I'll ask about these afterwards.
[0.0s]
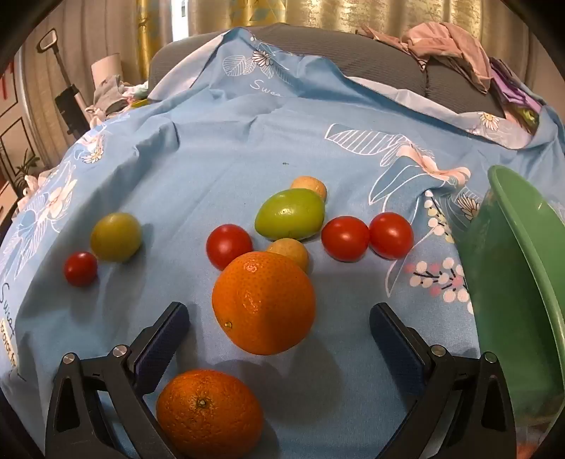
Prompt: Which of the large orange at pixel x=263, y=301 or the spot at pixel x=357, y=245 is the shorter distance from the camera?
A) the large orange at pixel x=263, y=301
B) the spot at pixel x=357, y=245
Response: A)

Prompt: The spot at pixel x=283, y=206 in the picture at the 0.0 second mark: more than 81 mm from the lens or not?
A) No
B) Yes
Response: B)

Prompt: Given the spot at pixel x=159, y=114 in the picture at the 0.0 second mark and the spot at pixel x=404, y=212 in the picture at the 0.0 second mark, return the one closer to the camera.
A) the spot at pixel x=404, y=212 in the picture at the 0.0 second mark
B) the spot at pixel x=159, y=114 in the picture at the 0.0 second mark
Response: A)

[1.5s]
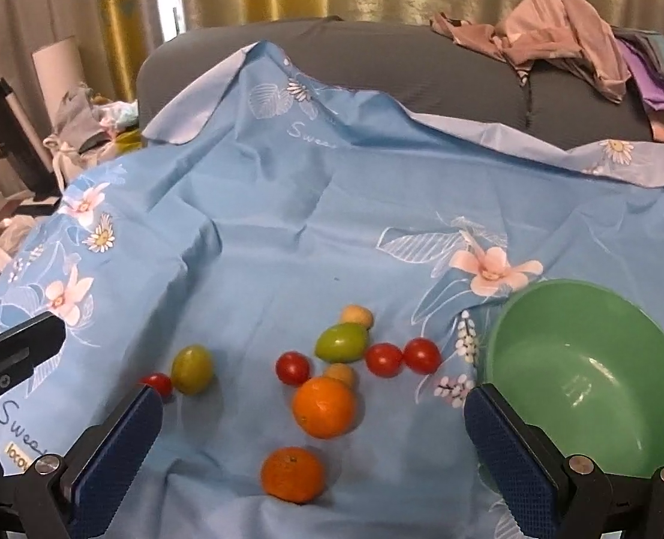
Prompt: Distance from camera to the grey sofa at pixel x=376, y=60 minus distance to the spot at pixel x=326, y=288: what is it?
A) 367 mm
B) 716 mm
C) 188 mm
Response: C)

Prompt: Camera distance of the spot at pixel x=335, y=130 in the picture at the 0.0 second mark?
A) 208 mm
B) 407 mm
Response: A)

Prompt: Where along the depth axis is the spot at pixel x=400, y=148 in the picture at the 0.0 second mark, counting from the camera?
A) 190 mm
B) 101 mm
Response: A)

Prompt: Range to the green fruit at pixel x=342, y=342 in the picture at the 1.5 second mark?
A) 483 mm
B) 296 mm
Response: B)

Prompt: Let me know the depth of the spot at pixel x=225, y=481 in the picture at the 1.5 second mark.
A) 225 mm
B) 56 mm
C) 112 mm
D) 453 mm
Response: A)

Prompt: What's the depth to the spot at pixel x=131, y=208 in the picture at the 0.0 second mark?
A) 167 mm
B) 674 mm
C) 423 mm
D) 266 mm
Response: A)

